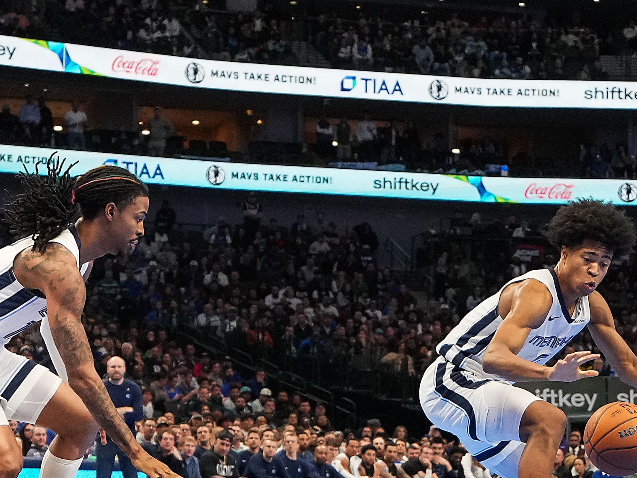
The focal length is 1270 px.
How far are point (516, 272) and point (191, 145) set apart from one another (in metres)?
8.67

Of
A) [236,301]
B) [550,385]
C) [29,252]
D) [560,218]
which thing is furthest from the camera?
[236,301]

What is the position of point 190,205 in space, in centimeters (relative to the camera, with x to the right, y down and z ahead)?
(-342, -90, 3388)

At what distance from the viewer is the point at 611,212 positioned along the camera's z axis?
640 centimetres

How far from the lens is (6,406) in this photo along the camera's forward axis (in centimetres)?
552

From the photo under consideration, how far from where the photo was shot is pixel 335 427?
80.3ft

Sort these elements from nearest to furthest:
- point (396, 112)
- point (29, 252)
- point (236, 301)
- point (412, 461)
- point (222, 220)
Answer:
point (29, 252) < point (412, 461) < point (236, 301) < point (222, 220) < point (396, 112)

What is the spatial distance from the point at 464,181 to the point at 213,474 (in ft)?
65.0

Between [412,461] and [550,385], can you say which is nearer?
[412,461]

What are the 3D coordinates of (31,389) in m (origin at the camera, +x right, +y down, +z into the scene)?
(-1.26, 0.66, 5.50)

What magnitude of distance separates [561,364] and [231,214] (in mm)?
28796

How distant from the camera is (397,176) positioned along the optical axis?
1307 inches

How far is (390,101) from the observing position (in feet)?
111

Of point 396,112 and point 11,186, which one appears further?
point 396,112

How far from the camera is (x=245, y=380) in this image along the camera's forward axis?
24289 millimetres

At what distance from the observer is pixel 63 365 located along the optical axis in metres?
5.52

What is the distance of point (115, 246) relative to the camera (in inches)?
220

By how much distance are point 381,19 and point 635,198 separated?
946 cm

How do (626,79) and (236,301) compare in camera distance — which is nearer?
(236,301)

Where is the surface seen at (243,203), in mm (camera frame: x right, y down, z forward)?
(-2022, -952, 34057)

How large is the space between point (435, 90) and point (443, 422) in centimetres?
2773

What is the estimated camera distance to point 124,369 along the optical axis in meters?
13.1

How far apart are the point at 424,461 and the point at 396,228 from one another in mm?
18000
